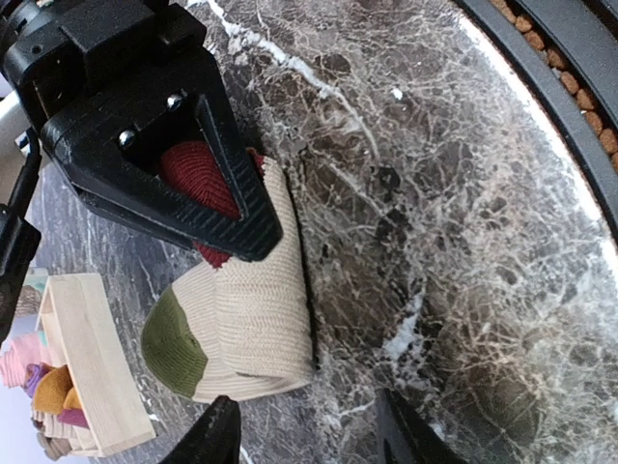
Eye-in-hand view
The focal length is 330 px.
Point [302, 30] — depth? Measure in meters.
0.137

In this picture, how far from the camera is point [278, 251]? Measure in meters.
0.122

How far from the camera would you say point [158, 334] is? Measure in meters.
0.177

What's the range from the camera to point [367, 232]? Measure in meters.
0.121

What's the camera depth reading for point [465, 305]? Measure in meters.
0.100

How far away does point [547, 345] sit from the point where this was shot? Measure in meters.
0.083

Calculate the distance from point [547, 345] to point [232, 276]. Measure in meters.
0.112

What's the camera depth reading for point [232, 276]? Measure in meters.
0.117

